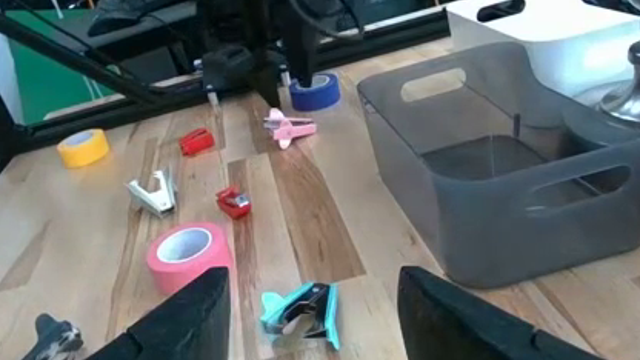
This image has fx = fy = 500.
Of the small stapler @ 311,300 and the pink tape roll @ 191,251, the fingertips are closer to the small stapler.
